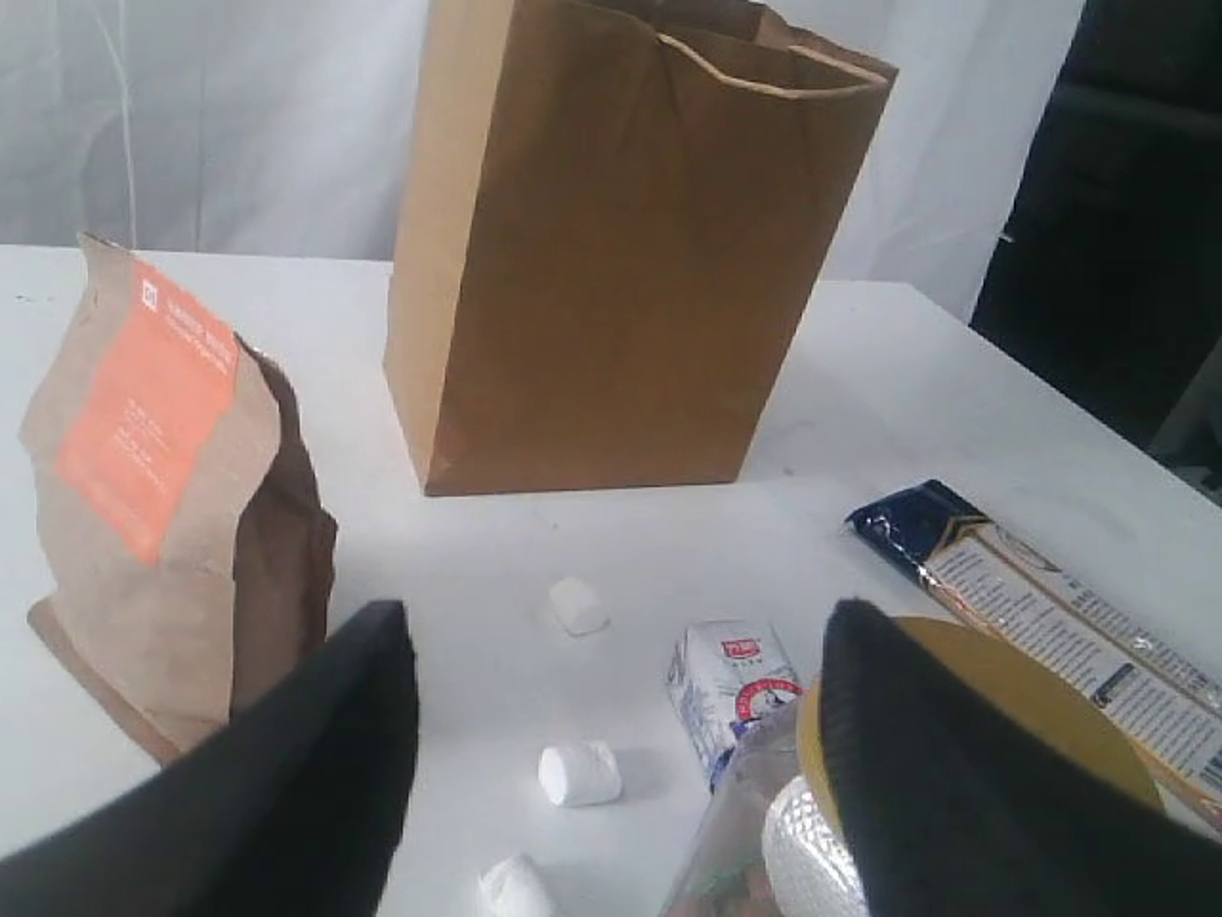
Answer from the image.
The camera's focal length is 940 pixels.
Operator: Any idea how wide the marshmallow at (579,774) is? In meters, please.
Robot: 0.033
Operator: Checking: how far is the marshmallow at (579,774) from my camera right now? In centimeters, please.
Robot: 38.8
